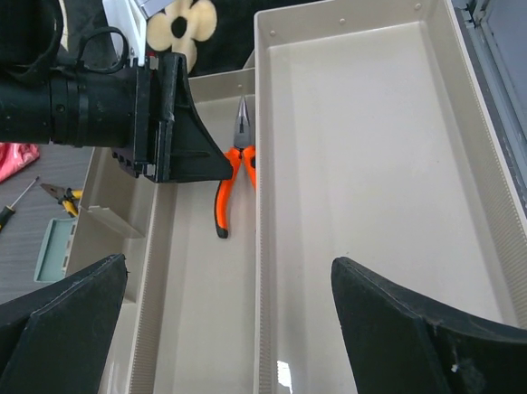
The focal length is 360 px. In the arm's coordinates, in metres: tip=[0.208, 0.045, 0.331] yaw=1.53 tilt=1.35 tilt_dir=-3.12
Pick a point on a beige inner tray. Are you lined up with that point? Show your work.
Beige inner tray: at (383, 173)
Spot straight below the gripper: (263, 311)
Gap right in the picture ≈ 0.097 m
Gap up in the picture ≈ 0.113 m
Picture right, in the arm's axes = (cos(yaw), sin(yaw)) = (cos(1.53), sin(1.53)) = (0.041, 0.999)
Picture up, in the arm's axes = (-sin(yaw), cos(yaw)) = (-0.999, 0.041)
Move = gap right * picture right + gap up * picture up = 0.097 * (0.041, 0.999) + 0.113 * (-0.999, 0.041) = (-0.109, 0.102) m
New position = tip + move = (0.208, 0.045) + (-0.109, 0.102) = (0.099, 0.147) m
Length of the move = sqrt((-0.109)^2 + 0.102^2) = 0.149 m
Lined up (within 0.02 m)? 0.149 >= 0.02, so no
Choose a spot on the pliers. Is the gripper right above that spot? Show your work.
Pliers: at (242, 151)
Spot straight below the gripper: (263, 311)
Gap right in the picture ≈ -0.025 m
Gap up in the picture ≈ 0.176 m
Picture right, in the arm's axes = (cos(yaw), sin(yaw)) = (cos(1.53), sin(1.53)) = (0.041, 0.999)
Picture up, in the arm's axes = (-sin(yaw), cos(yaw)) = (-0.999, 0.041)
Move = gap right * picture right + gap up * picture up = -0.025 * (0.041, 0.999) + 0.176 * (-0.999, 0.041) = (-0.177, -0.018) m
New position = tip + move = (0.208, 0.045) + (-0.177, -0.018) = (0.031, 0.027) m
Length of the move = sqrt((-0.177)^2 + (-0.018)^2) = 0.178 m
Lined up (within 0.02 m)? 0.178 >= 0.02, so no
